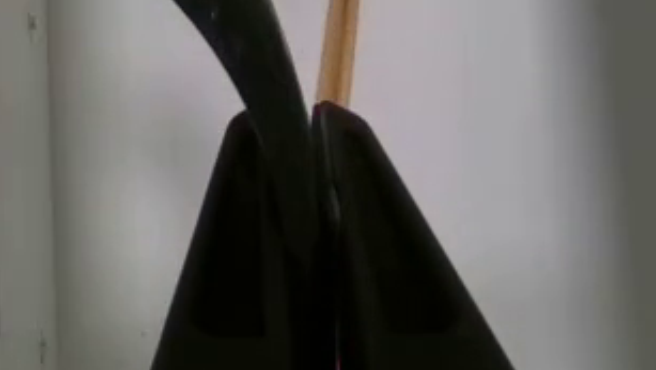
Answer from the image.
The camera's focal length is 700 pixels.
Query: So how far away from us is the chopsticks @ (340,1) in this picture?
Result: Approximately 11.0 inches.
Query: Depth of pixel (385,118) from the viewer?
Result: 11.1 inches or so.
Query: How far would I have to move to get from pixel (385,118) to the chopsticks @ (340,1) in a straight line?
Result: Roughly 2.0 inches in a straight line.
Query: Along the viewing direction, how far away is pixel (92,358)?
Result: Approximately 9.7 inches.
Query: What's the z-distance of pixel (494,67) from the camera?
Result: 11.5 inches.
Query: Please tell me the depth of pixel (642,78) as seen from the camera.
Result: Maybe 12.0 inches.
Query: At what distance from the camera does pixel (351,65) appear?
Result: The camera is 10.9 inches from pixel (351,65).
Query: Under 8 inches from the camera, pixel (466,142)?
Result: No
